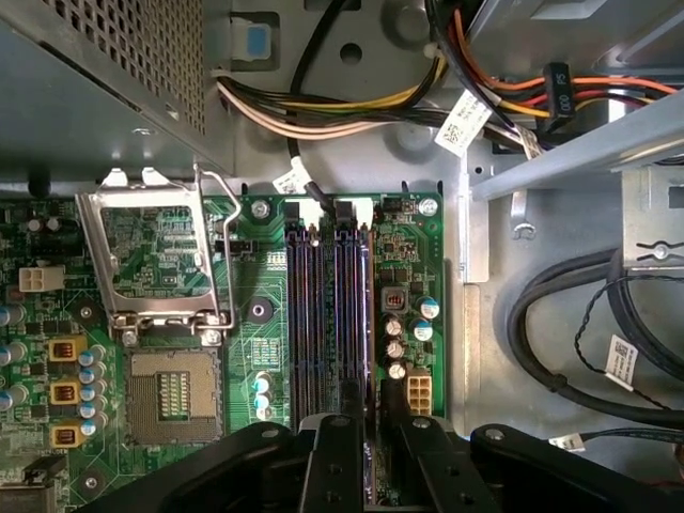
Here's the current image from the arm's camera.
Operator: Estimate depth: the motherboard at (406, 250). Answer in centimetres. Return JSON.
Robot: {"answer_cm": 18.2}
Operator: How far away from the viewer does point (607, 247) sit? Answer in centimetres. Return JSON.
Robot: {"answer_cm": 19.4}
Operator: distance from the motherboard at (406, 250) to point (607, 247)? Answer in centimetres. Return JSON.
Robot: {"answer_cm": 9.6}
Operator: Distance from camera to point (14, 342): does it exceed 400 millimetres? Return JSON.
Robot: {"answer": false}
